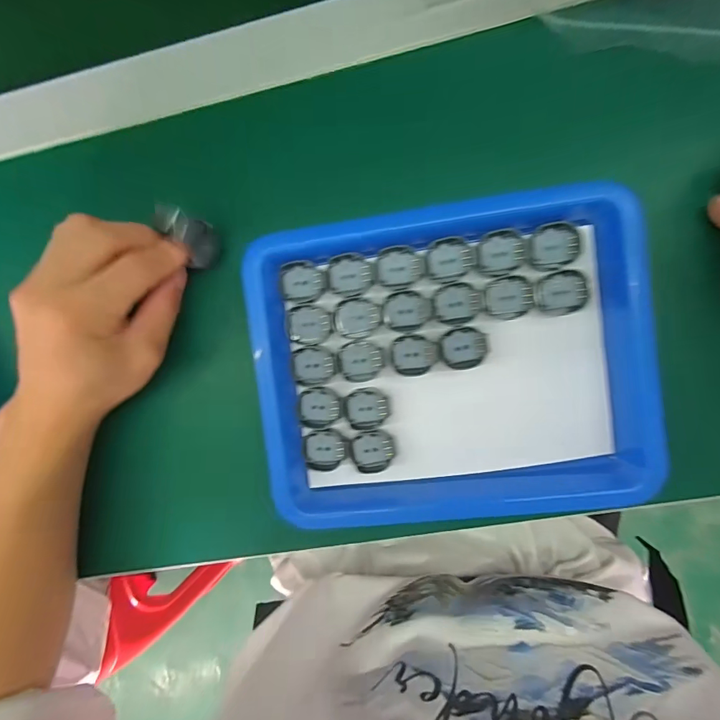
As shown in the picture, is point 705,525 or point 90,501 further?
point 705,525

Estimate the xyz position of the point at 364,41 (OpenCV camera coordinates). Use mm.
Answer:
(3, -197, 253)

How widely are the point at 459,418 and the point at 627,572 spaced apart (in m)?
0.206

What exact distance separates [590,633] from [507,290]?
0.208 metres

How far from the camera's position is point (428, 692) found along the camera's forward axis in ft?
0.689

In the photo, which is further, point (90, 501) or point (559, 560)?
point (559, 560)

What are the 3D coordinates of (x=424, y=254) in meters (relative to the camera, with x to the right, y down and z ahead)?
(0.038, -0.061, 0.238)

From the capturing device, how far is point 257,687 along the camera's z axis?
22.2 cm

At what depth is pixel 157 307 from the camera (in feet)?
0.775

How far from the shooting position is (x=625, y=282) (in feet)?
0.724

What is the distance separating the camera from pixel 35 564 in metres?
0.250

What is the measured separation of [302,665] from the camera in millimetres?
239

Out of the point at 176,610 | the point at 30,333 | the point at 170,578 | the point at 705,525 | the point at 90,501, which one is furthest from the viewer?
the point at 170,578

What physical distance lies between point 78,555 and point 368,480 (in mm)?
205

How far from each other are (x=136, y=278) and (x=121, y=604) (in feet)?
2.264

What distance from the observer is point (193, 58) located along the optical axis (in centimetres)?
25.6

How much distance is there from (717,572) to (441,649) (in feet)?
3.430

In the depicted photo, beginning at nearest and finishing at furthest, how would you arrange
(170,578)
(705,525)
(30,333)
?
(30,333) → (705,525) → (170,578)

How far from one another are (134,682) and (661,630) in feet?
4.773

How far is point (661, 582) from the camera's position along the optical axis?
0.373 meters

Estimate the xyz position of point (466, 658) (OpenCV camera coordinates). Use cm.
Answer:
(6.1, 17.2, 23.5)

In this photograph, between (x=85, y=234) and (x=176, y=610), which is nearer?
(x=85, y=234)

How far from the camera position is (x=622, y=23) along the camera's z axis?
0.752 ft
